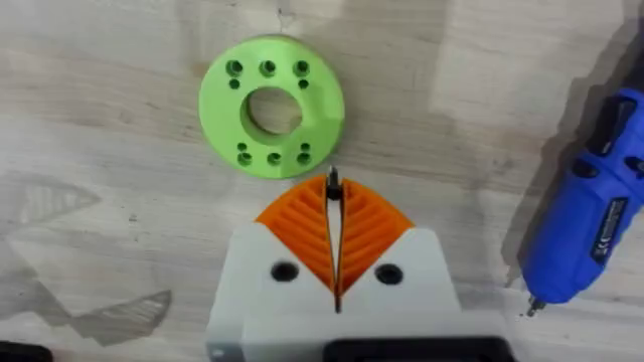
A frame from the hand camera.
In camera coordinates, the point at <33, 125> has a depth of 24.9 cm.
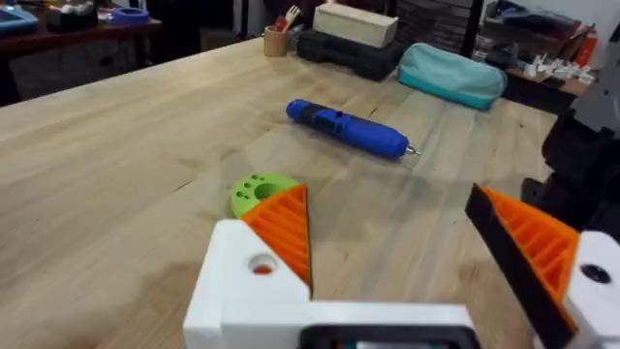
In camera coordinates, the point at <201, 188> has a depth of 42.6 cm.
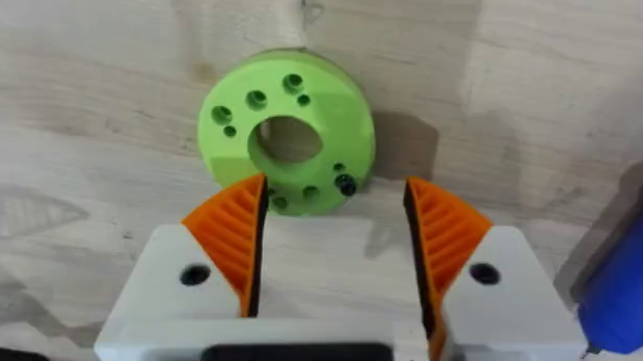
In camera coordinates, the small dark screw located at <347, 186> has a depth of 19.5 cm.
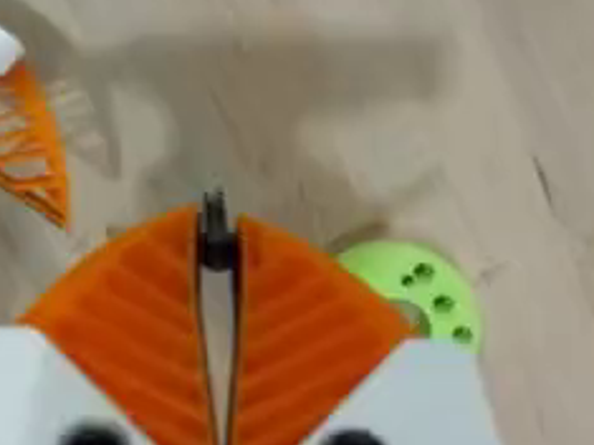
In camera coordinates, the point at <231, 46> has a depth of 44.5 cm.
